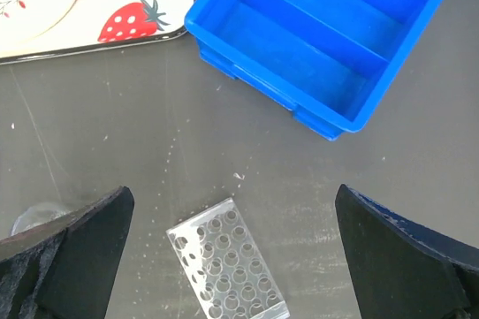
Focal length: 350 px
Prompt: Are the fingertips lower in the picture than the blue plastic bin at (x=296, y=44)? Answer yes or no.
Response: yes

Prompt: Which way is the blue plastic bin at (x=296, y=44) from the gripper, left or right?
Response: right

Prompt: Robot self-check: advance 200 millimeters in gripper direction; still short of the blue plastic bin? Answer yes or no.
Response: yes

